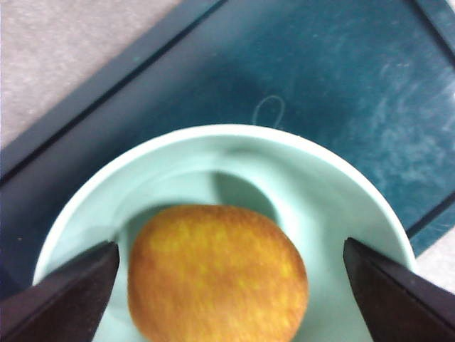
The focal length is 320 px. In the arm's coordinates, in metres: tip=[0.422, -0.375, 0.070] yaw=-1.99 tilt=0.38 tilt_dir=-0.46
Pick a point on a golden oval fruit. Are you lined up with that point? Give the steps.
Golden oval fruit: at (217, 273)
Going straight down, the gripper lands at: (235, 249)
Error right in the picture ≈ -0.006 m
Error up in the picture ≈ -0.005 m
Picture right, in the arm's axes = (cos(yaw), sin(yaw)) = (cos(-1.99), sin(-1.99)) = (-0.407, -0.913)
Picture up, in the arm's axes = (-sin(yaw), cos(yaw)) = (0.913, -0.407)
Move = error right * picture right + error up * picture up = -0.006 * (-0.407, -0.913) + (-0.005) * (0.913, -0.407) = (-0.002, 0.008) m
Goal = tip + move = (0.422, -0.375) + (-0.002, 0.008) = (0.420, -0.367) m
Length of the move = sqrt((-0.002)^2 + 0.008^2) = 0.008 m
Lined up (within 0.02 m)? 0.008 < 0.02, so yes
